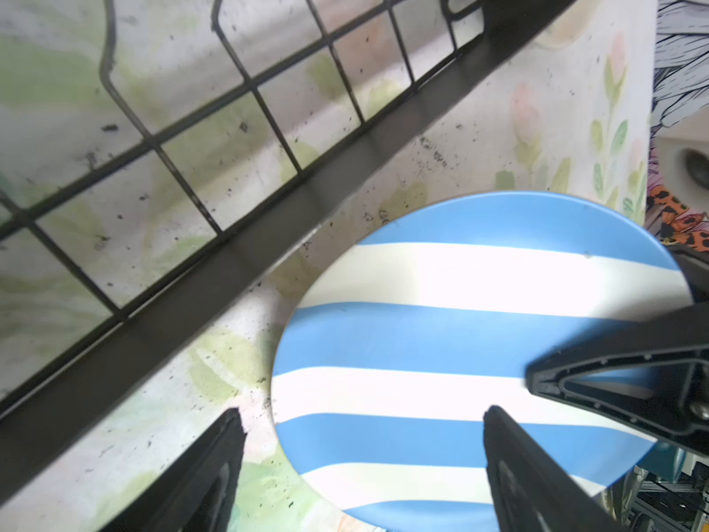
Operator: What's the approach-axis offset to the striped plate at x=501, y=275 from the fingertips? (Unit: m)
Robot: That'd be 0.049 m.
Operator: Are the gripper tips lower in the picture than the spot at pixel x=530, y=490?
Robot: No.
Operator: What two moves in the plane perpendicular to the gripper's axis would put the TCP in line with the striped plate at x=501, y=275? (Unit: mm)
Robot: It's 60 mm right and 23 mm up in the gripper's frame.
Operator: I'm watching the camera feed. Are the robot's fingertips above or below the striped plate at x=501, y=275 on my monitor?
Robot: The robot's fingertips appear below the striped plate at x=501, y=275 in the camera image.
